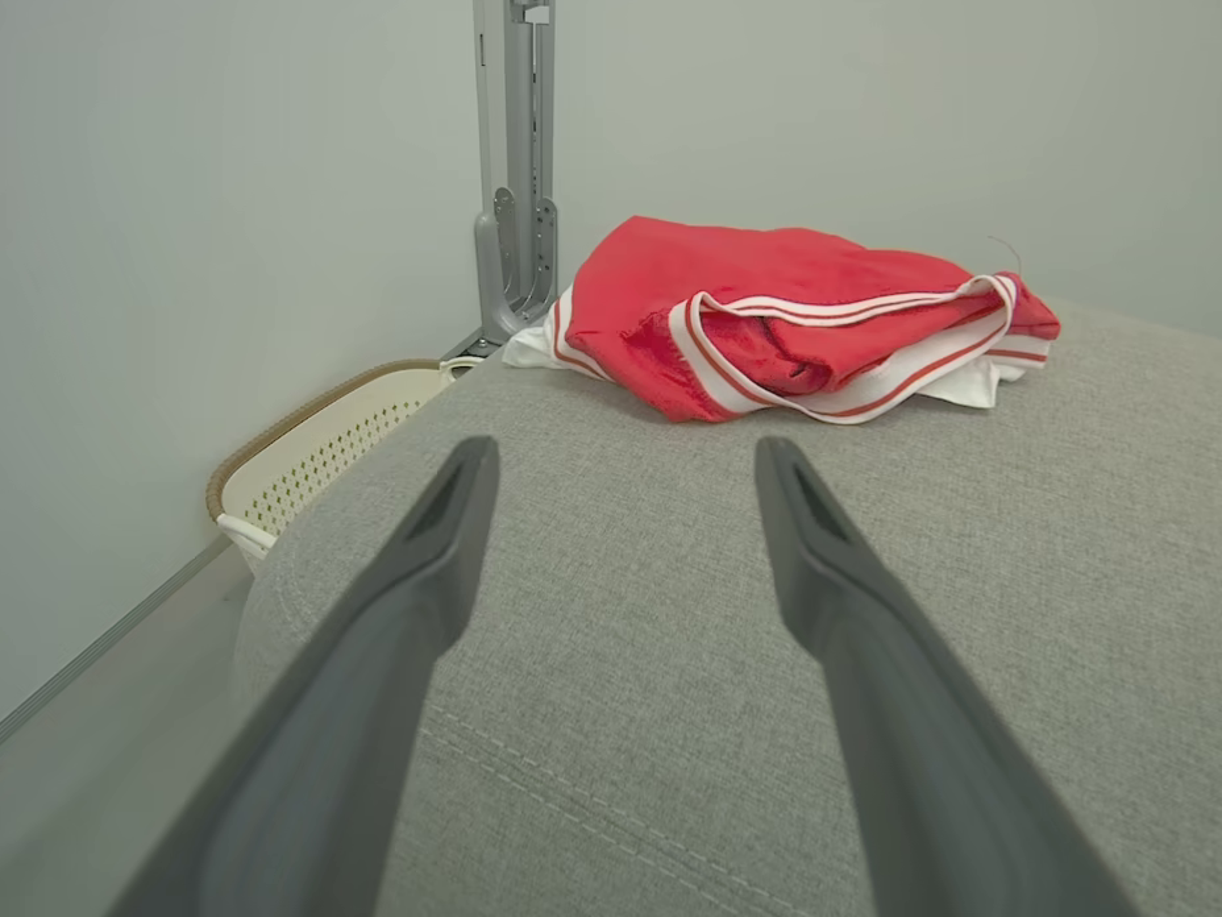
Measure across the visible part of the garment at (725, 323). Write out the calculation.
True size ~ 26.4 cm
Opposite edges: (549, 311), (1048, 347)
Apparent size = sqrt((1048 - 549)**2 + (347 - 311)**2) = 500 px
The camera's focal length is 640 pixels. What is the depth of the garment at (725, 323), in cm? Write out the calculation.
Distance = focal length * true size / apparent size = 640 * 26.4 / 500 = 33.8 cm
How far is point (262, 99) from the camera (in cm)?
52.6
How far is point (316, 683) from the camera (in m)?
0.063
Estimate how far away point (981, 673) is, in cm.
21.5
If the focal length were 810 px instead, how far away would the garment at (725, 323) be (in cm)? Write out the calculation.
Distance = focal length * true size / apparent size = 810 * 26.4 / 500 = 42.8 cm
